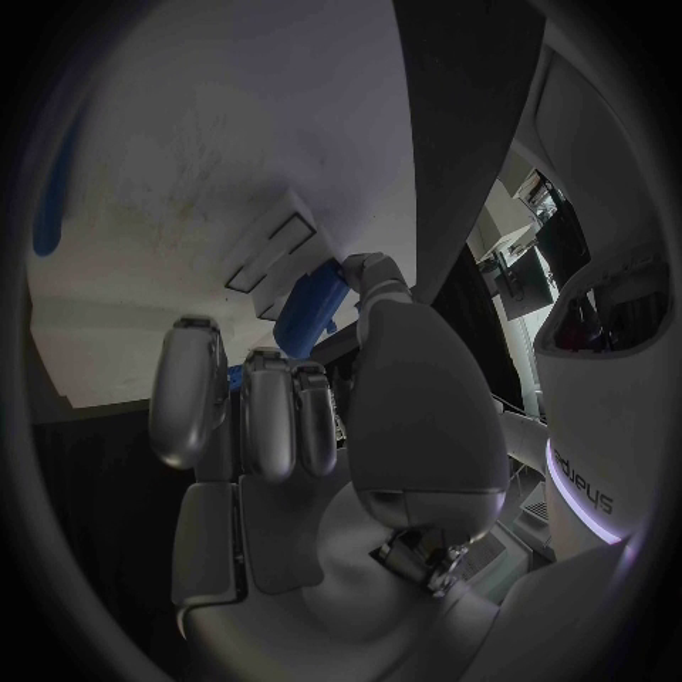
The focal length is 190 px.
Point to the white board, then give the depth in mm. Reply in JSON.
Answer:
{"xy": [213, 158], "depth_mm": 48}

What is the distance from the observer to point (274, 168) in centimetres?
6.5

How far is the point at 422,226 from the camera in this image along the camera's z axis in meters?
0.159

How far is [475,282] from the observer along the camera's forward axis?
3.741 ft

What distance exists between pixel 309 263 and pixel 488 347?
1.485 m

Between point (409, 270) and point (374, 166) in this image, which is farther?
point (409, 270)

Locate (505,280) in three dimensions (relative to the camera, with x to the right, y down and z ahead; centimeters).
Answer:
(137.2, -39.0, 116.2)

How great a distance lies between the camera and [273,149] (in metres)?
0.058

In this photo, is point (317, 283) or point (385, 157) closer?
point (385, 157)

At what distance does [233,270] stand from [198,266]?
0.022 meters

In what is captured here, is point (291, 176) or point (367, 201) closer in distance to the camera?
point (291, 176)

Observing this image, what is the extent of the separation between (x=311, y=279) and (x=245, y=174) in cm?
6.5

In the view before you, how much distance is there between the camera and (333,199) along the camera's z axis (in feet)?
0.306

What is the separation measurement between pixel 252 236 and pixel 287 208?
0.023 m

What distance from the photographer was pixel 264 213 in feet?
0.270

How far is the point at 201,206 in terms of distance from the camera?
61 mm

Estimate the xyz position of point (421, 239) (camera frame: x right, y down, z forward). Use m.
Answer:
(0.090, -0.086, 0.179)

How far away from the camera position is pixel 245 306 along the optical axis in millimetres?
144
